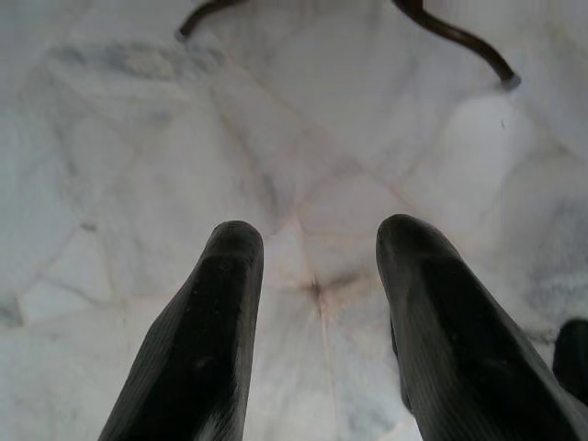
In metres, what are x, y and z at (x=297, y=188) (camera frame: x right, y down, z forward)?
(-0.003, -0.056, 0.695)

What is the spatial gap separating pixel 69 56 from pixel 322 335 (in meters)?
0.837

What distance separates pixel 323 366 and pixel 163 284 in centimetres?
33.3

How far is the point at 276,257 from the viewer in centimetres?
67.8

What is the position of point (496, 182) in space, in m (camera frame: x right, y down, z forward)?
(0.346, -0.064, 0.647)

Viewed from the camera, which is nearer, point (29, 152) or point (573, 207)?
point (573, 207)

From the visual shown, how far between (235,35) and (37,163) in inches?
20.91

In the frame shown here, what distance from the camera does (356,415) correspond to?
628 mm

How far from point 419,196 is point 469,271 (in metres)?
0.617

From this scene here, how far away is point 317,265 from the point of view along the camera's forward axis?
667mm

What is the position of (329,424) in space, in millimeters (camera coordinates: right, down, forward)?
(53, 351, 632)

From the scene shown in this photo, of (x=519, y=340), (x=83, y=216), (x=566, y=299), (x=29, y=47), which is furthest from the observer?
(x=29, y=47)

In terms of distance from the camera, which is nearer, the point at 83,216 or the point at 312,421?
the point at 312,421

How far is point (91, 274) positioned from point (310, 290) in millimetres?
442

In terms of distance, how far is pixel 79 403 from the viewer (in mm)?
707

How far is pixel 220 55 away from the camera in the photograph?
812mm

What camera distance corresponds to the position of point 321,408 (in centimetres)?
63.7

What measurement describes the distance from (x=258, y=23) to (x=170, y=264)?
561mm

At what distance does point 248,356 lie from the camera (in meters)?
0.070

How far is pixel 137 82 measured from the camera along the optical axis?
0.825 meters

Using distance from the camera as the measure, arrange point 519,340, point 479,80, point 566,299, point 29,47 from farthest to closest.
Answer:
point 29,47 → point 479,80 → point 566,299 → point 519,340

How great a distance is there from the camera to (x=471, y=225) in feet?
2.109

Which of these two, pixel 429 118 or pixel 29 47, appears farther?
pixel 29 47
